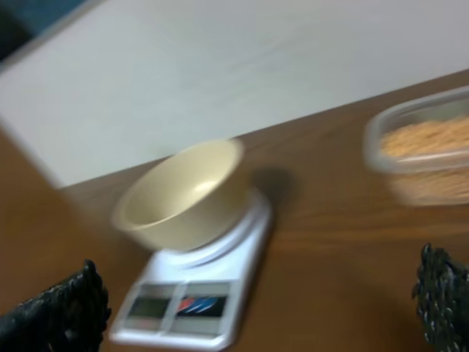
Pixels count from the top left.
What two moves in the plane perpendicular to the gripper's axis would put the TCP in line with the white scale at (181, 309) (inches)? left: 3.0 and down: 7.6
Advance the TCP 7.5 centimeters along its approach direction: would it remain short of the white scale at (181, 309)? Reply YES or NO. YES.
